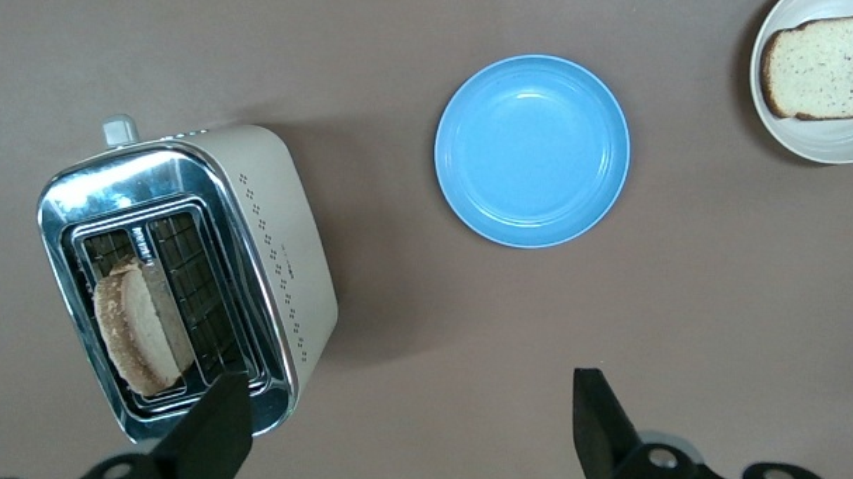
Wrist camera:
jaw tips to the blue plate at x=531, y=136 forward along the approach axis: 16 inches
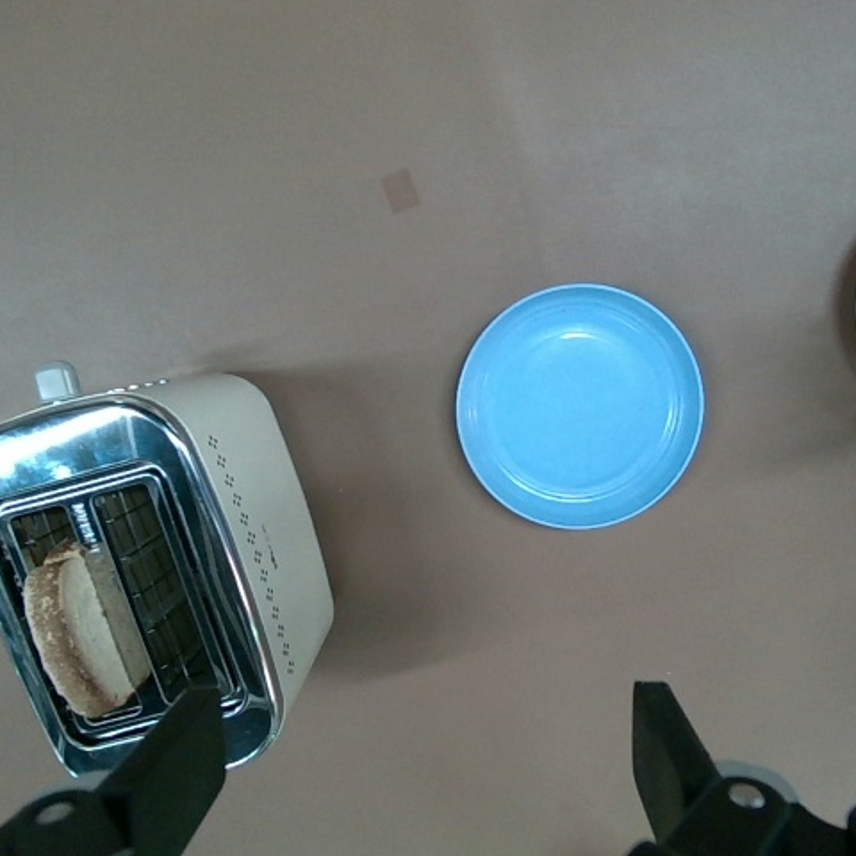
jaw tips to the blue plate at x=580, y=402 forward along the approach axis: 16 inches
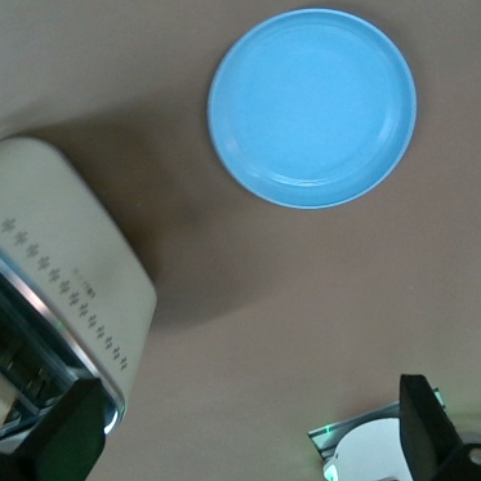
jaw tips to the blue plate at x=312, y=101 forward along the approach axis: 13 inches
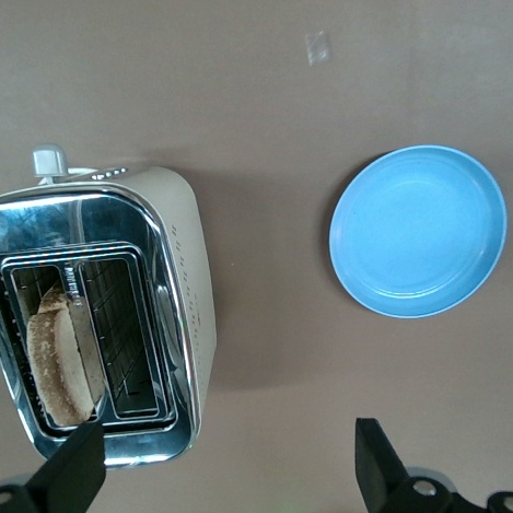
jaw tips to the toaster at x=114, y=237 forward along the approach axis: 6 inches
